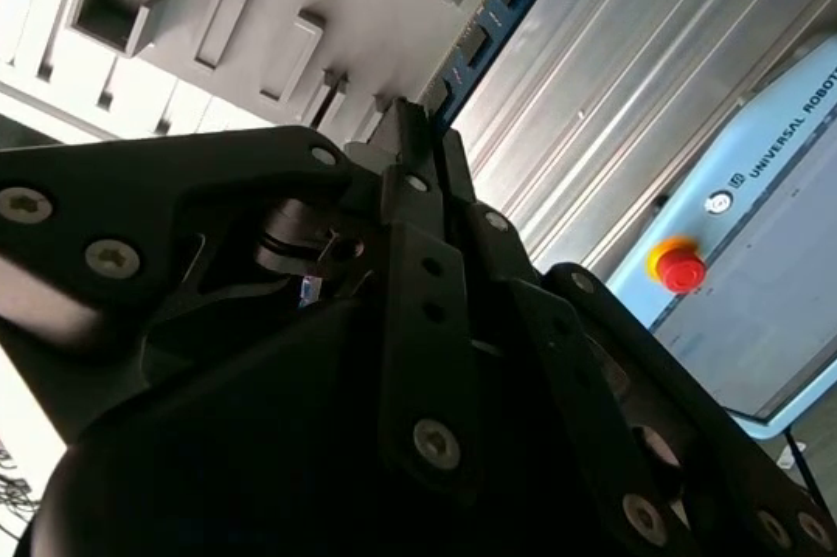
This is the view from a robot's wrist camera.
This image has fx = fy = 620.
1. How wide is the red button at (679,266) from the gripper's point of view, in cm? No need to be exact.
3 cm
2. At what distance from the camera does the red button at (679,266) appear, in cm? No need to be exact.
40 cm
